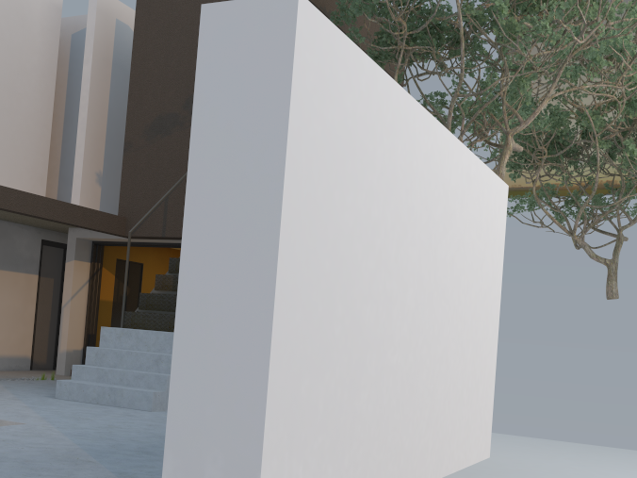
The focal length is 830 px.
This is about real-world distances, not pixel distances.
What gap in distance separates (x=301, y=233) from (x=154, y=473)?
1694 millimetres

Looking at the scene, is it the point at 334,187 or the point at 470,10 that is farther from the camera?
the point at 470,10

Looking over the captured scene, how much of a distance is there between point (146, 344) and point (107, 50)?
6197 mm

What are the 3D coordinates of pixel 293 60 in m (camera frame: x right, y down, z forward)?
(-0.11, -0.74, 3.55)

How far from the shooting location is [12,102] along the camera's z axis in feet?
40.0

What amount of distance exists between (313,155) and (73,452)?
2470mm

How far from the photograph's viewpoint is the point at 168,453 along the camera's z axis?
11.6 ft

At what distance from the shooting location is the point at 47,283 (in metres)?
12.9

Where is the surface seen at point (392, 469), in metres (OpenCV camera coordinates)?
(0.44, 1.35, 4.82)

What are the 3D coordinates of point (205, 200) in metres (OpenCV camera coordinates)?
(-0.49, -0.17, 3.64)

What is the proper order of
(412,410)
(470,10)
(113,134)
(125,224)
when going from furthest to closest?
(113,134)
(125,224)
(470,10)
(412,410)

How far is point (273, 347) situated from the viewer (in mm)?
3435

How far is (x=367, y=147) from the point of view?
4.34 m

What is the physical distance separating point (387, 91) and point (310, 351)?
159 centimetres

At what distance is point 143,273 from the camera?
13723 millimetres

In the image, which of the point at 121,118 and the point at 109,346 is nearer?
the point at 109,346

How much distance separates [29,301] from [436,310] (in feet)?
28.4

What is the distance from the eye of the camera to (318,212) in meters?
3.80

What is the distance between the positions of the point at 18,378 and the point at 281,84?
858 cm

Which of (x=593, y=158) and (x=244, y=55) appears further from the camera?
(x=593, y=158)

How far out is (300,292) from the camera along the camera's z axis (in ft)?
12.0

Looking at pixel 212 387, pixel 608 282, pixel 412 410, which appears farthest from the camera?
pixel 608 282

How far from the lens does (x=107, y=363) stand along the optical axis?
824cm
